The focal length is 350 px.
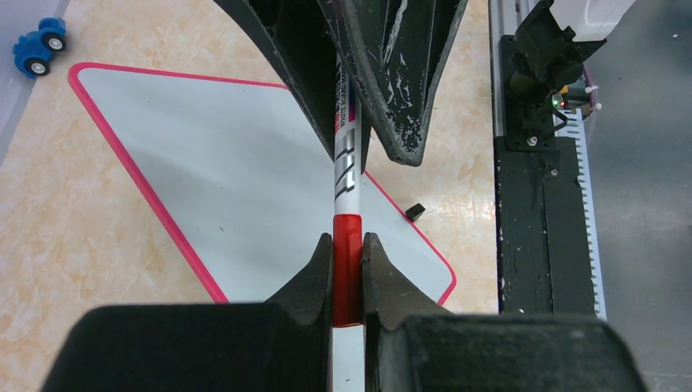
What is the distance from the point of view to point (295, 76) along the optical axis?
0.455ft

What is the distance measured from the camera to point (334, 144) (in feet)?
0.491

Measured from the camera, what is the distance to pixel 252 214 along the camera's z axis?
29.0 centimetres

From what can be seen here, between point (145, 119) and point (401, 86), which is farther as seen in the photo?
point (145, 119)

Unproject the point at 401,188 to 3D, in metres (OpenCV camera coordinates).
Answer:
(0.070, -0.011, 0.492)

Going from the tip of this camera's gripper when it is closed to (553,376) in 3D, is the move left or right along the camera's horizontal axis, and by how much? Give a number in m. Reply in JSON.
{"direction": "right", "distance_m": 0.018}

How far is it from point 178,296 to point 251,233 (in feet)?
0.797

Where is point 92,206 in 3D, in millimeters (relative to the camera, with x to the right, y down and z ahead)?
(-358, 14, 482)

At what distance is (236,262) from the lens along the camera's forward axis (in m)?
0.250

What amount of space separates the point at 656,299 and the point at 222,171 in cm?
54.0

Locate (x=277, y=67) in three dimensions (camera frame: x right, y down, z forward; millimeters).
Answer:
(-30, -51, 141)

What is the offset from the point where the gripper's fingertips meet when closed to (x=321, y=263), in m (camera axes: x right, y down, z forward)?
(-0.010, 0.002, -0.036)

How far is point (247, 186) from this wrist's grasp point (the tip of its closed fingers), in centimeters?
18.5

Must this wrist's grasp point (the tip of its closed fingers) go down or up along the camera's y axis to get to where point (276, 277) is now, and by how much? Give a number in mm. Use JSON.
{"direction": "down", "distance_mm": 42}

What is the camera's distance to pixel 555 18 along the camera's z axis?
0.387m

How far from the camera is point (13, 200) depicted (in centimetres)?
48.4

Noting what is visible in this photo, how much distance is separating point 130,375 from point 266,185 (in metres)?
0.300

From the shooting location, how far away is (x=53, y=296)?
44.6 cm

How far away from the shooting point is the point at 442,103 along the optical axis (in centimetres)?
53.3

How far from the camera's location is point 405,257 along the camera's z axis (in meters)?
0.392

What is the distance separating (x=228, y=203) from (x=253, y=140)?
10.2 cm

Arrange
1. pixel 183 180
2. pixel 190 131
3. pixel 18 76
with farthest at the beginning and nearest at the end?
pixel 18 76 → pixel 190 131 → pixel 183 180

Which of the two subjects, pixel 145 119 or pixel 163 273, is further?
pixel 163 273

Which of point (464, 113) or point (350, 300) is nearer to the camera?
point (350, 300)

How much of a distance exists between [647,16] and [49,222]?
965mm

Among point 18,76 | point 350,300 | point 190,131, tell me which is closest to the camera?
point 350,300

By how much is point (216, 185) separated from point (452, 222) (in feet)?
1.034
